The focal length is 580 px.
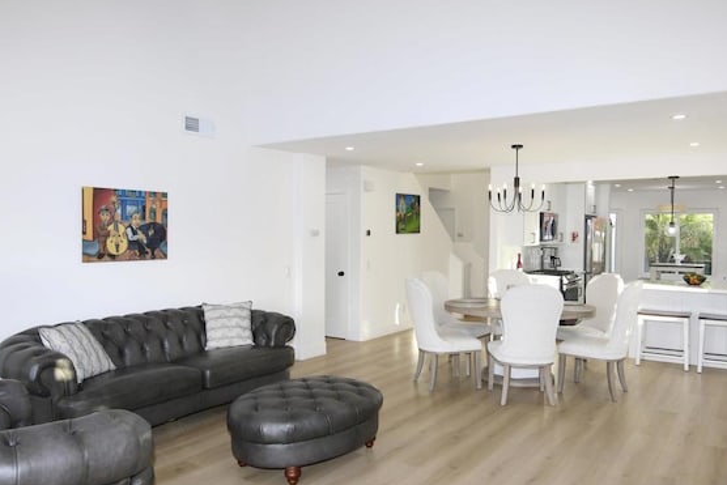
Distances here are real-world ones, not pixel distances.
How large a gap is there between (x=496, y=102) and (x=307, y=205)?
3054 mm

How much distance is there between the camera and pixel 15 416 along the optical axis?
3192 mm

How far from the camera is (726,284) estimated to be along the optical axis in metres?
7.40

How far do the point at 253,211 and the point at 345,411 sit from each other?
3406 mm

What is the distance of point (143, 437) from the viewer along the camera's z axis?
2.62 metres

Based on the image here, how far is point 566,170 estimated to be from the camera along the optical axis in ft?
25.0

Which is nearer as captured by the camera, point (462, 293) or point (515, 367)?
point (515, 367)

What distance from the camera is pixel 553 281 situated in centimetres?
821

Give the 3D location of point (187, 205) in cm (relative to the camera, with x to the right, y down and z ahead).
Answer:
(-178, -37, 589)

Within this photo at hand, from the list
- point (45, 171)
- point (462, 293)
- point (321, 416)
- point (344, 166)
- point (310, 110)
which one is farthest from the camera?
point (462, 293)

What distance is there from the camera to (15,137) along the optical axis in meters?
4.52

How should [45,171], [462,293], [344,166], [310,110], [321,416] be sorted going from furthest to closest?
1. [462,293]
2. [344,166]
3. [310,110]
4. [45,171]
5. [321,416]

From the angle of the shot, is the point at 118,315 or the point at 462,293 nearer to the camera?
the point at 118,315

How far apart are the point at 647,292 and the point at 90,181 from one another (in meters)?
6.30

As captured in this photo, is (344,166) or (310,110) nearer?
(310,110)

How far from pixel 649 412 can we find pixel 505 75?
3.11 m

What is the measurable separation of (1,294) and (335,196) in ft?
15.4

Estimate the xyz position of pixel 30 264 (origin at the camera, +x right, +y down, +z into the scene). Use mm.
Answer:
(-2637, 176, 4617)

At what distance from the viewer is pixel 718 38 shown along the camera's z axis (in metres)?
3.88

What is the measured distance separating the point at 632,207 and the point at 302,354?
8.01 meters

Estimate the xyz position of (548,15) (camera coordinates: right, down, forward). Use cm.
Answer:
(142, -175, 446)

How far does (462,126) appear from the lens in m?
5.17

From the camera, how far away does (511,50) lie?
466 centimetres
